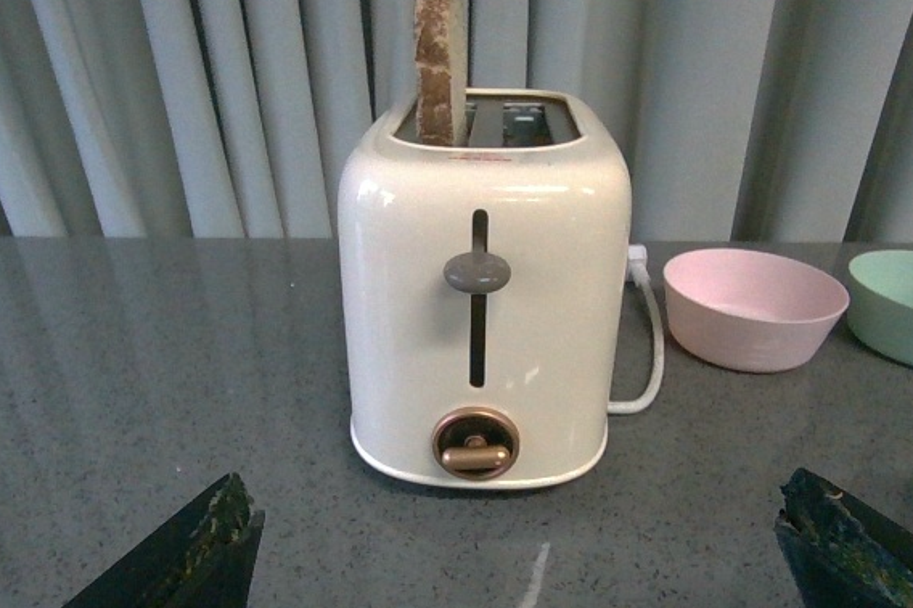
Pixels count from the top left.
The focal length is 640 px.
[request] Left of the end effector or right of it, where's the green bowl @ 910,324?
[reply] right
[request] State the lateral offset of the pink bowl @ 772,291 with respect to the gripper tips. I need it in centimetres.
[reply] 22.9 right
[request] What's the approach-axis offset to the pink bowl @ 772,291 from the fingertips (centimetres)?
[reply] 34.7
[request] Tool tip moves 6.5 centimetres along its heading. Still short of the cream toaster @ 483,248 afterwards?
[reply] yes
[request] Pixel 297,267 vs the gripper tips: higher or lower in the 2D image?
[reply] higher
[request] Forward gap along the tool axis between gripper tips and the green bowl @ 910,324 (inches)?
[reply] 10.9
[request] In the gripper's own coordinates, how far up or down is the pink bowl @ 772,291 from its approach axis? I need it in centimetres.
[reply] 13.0 down
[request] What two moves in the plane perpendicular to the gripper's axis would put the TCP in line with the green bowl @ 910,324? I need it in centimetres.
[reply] 28.5 right and 12.0 down
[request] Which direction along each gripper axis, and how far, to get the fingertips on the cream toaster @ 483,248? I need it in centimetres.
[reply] 0.5 right, 2.1 down and 15.2 forward
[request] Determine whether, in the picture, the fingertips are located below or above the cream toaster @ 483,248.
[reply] below
